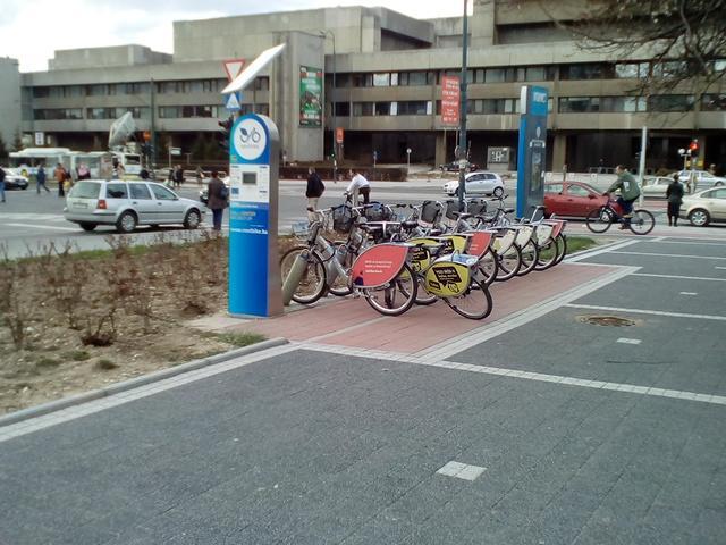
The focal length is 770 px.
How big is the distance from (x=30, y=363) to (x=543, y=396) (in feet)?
14.8

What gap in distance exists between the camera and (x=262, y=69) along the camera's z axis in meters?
8.92

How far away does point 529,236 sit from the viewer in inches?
505

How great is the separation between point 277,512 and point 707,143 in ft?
264

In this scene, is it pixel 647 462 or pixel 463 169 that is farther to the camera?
pixel 463 169

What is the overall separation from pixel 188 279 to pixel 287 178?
57170 mm

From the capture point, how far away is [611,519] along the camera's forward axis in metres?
3.96

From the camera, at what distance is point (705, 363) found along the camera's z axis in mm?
7352

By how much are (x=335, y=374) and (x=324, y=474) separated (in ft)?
7.51

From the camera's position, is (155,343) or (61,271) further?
(61,271)

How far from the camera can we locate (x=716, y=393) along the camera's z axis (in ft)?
20.8

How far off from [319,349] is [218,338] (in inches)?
42.5

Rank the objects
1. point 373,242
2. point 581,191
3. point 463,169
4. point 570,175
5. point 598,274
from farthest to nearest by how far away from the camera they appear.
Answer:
point 570,175, point 581,191, point 463,169, point 598,274, point 373,242

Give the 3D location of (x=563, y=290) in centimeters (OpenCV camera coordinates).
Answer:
(309, 27, 1183)

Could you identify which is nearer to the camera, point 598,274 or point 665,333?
point 665,333

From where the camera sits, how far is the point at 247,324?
8.87 m

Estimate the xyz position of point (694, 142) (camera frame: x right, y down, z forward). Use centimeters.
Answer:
(2298, -900, 5306)

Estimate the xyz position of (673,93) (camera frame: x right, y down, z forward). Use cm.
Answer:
(448, -258, 1107)

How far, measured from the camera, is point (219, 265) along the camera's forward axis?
1280 cm

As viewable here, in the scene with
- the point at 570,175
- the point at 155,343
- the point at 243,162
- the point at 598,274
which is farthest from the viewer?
the point at 570,175

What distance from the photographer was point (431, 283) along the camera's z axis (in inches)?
371

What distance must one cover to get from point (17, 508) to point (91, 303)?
5.87 metres

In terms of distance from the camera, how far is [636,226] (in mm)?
22719
